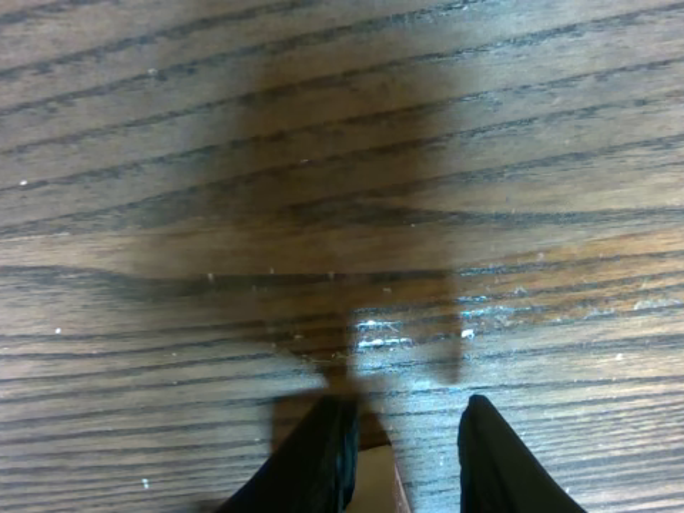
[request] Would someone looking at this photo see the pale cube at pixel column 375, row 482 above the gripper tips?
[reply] No.
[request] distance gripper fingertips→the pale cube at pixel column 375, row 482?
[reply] 18 millimeters.
